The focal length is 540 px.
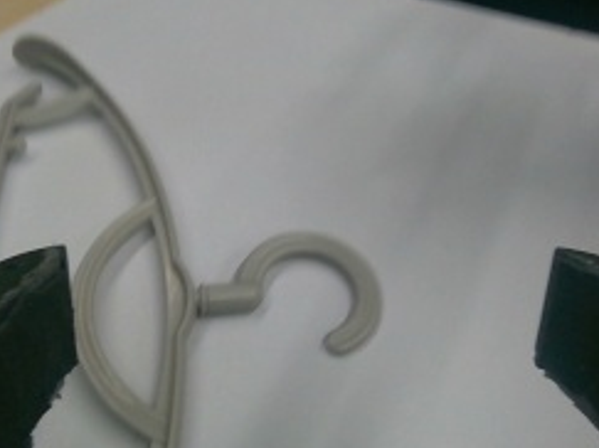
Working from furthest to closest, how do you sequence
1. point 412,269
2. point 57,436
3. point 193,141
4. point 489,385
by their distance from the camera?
1. point 193,141
2. point 412,269
3. point 489,385
4. point 57,436

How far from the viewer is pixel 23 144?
295mm

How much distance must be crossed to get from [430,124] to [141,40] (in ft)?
0.71

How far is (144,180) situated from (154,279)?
64mm

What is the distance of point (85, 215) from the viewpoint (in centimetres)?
27.0

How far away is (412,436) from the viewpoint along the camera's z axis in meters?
0.21

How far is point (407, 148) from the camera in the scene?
335 millimetres

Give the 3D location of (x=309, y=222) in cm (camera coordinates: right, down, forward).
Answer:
(0.5, 0.0, 28.3)

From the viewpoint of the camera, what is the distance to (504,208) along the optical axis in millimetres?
308

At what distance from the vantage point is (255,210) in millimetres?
286

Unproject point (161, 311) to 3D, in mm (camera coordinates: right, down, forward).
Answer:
(-62, 39, 236)

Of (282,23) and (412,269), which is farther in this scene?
(282,23)

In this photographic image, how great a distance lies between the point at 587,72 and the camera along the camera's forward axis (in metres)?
0.42

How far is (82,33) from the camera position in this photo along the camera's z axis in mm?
390

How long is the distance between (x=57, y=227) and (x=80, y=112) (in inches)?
3.87

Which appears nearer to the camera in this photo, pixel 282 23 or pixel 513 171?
pixel 513 171

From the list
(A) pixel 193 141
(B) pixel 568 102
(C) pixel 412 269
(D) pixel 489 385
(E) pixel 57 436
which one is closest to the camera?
(E) pixel 57 436

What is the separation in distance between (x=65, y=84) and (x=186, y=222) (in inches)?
5.88

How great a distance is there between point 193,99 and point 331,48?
12.4cm

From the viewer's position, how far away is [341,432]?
0.684ft

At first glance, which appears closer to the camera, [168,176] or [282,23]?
[168,176]

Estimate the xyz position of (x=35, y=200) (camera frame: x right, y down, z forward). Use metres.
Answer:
(-0.139, -0.012, 0.273)

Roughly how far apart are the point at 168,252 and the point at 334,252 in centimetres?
8.1
